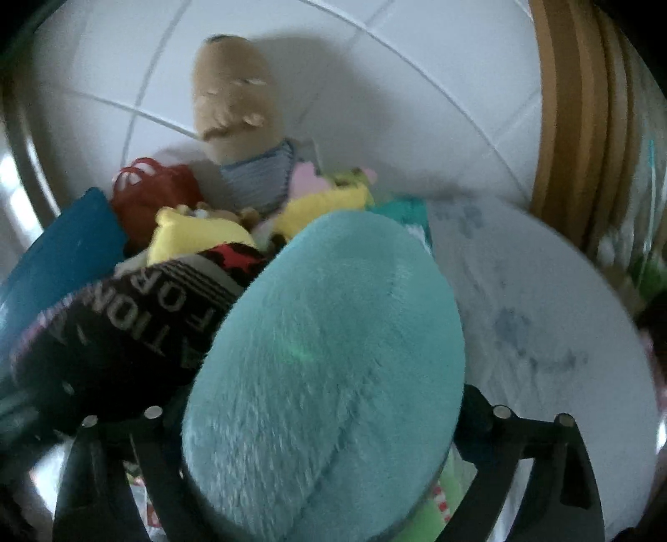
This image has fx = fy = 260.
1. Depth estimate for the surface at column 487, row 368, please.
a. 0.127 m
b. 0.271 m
b
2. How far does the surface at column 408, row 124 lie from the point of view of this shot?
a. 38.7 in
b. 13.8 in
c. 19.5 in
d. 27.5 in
c
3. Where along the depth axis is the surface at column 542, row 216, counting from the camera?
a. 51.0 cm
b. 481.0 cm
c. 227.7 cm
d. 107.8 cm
a
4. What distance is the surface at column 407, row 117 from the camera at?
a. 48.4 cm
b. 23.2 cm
a
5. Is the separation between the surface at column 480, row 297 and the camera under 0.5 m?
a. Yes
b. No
a
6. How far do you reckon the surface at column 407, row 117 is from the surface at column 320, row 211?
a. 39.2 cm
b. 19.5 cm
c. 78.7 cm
a
